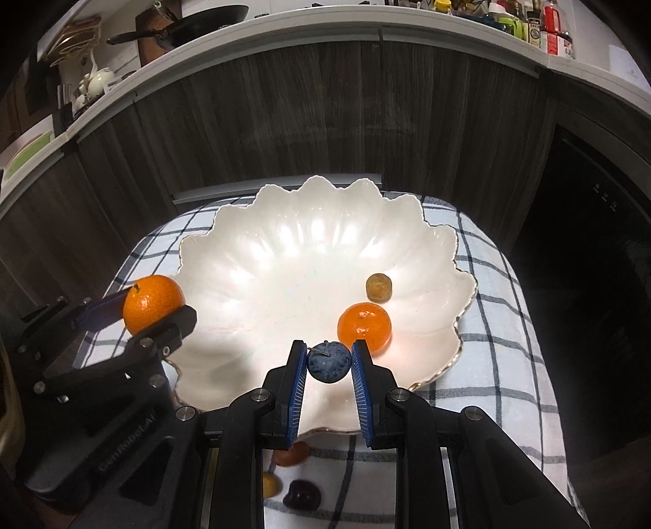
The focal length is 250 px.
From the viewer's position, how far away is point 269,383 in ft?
0.273

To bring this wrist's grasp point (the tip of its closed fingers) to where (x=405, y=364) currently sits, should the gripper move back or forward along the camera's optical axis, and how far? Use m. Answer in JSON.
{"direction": "forward", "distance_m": 0.055}

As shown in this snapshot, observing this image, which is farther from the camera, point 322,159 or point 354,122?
point 322,159

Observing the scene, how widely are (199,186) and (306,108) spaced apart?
0.359 metres

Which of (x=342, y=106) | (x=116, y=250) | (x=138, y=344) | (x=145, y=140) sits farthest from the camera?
(x=116, y=250)

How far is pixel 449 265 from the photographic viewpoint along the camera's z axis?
205mm

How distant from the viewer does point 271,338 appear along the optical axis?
0.231 metres

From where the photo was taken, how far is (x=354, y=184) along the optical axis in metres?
0.287

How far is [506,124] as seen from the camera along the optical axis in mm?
368

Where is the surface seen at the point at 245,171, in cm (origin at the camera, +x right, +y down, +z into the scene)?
(-20.7, -26.6, 54.9)

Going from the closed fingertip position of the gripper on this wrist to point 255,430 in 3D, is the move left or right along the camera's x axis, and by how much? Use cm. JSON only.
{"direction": "left", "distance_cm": 2.2}

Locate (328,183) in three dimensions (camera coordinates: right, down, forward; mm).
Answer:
(-1, -120, 296)

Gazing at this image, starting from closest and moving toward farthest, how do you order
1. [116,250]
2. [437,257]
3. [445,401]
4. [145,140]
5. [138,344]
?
1. [138,344]
2. [445,401]
3. [437,257]
4. [145,140]
5. [116,250]

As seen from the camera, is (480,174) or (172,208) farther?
(172,208)

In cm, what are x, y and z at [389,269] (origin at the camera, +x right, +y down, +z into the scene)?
(6.5, -1.2, 26.6)

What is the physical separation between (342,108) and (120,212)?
80.9 centimetres

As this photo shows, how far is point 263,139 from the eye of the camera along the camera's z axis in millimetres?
484

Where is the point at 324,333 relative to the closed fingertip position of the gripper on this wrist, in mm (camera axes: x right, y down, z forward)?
(-6, 13, 100)

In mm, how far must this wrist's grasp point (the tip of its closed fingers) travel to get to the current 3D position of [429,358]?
77

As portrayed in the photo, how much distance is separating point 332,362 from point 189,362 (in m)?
0.139

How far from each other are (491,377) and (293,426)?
0.195 meters

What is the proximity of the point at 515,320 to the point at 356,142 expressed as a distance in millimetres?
450

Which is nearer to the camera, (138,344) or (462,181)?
(138,344)

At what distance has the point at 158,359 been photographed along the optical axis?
0.299ft

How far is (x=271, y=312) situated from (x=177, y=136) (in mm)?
543

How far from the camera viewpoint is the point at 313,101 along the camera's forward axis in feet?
1.352

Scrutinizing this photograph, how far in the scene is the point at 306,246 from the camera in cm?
30.5
